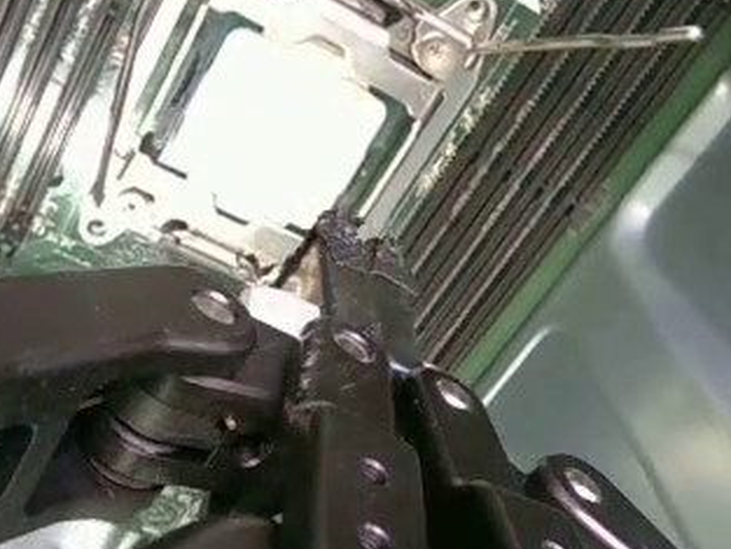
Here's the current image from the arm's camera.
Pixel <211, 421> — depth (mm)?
108 mm
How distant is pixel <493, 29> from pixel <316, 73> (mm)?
44 mm
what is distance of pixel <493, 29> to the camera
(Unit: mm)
229 mm
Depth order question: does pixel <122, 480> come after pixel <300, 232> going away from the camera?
no
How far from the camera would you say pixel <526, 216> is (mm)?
250 mm
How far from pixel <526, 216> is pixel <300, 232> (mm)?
60 mm
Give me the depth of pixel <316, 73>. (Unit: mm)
221 mm
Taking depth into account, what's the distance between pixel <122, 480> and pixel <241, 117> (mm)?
134 mm
